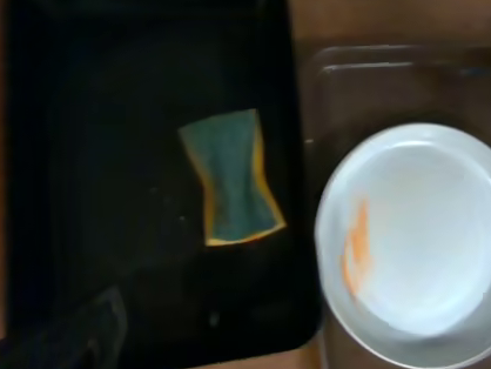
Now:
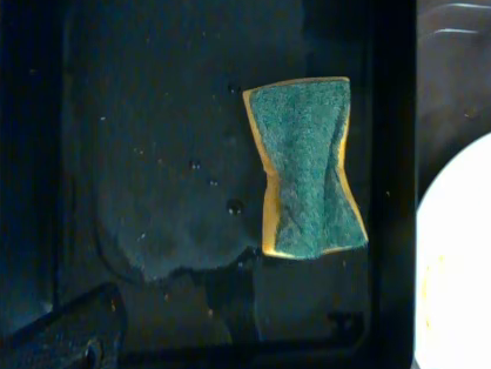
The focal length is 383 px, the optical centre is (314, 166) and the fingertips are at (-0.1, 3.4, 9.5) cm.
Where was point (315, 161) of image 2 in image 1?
[235, 171]
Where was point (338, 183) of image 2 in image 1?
[255, 185]
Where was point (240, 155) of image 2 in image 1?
[185, 177]
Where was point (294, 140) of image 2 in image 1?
[217, 158]
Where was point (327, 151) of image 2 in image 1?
[243, 162]
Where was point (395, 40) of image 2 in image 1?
[284, 78]
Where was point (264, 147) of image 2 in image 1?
[198, 166]
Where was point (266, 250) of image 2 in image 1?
[208, 242]
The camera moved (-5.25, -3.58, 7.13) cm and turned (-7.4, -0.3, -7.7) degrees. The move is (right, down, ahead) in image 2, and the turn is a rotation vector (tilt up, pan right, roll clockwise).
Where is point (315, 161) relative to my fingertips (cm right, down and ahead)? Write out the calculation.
In image 1: (235, 171)
Lens distortion: small
Without the rotation = (235, 171) rotated by (7.4, 0.3, 7.7) degrees = (240, 111)
Parallax in x = 240 - 315 = -75 px
Pixels from centre = 240 - 314 = -74 px
Depth = (focal length · move right - pixels from centre · move ahead) / parallax = (383 · (-5.25) - (-74) · 7.13) / (-75) = (-2010.75 - (-527.62)) / (-75) = -1483.13 / (-75) = 19.8 cm
Right of the camera = (x - centre x) · depth / focal length = (315 - 314) · 19.8 / 383 = 0.1 cm
Down from the camera = (y - centre y) · depth / focal length = (161 - 166) · 19.8 / 383 = -0.3 cm
Offset = (right, down, depth) - fingertips = (0.1, -0.3, 19.8) - (-0.1, 3.4, 9.5) = (0.2, -3.7, 10.3) cm
If I closed now, would that point be between the fingertips? no
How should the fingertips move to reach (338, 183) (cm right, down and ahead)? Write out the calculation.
In image 1: (255, 185)
Lens distortion: small
Without the rotation = (255, 185) rotated by (7.4, 0.3, 7.7) degrees = (258, 128)
Parallax in x = 258 - 338 = -80 px
Pixels from centre = 258 - 314 = -56 px
Depth = (focal length · move right - pixels from centre · move ahead) / parallax = (383 · (-5.25) - (-56) · 7.13) / (-80) = (-2010.75 - (-399.28)) / (-80) = -1611.47 / (-80) = 20.1 cm
Right of the camera = (x - centre x) · depth / focal length = (338 - 314) · 20.1 / 383 = 1.3 cm
Down from the camera = (y - centre y) · depth / focal length = (183 - 166) · 20.1 / 383 = 0.9 cm
Offset = (right, down, depth) - fingertips = (1.3, 0.9, 20.1) - (-0.1, 3.4, 9.5) = (1.4, -2.5, 10.6) cm
If I closed now, would that point be between the fingertips? no
